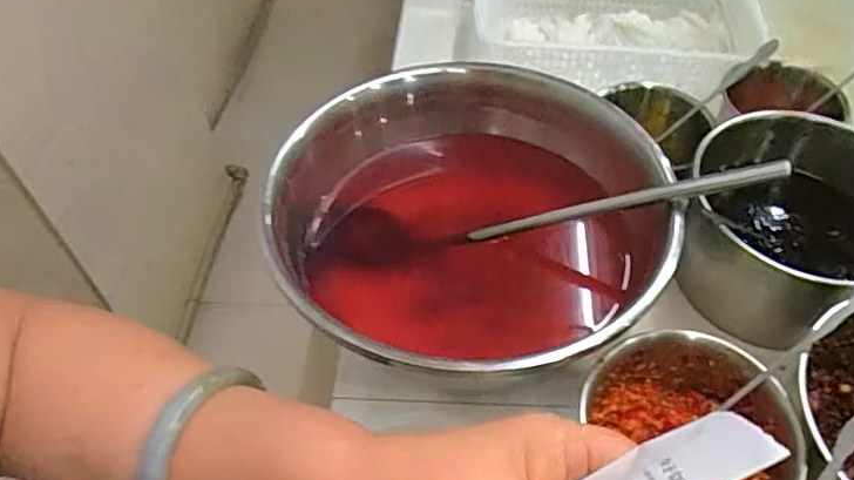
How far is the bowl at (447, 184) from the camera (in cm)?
62.4
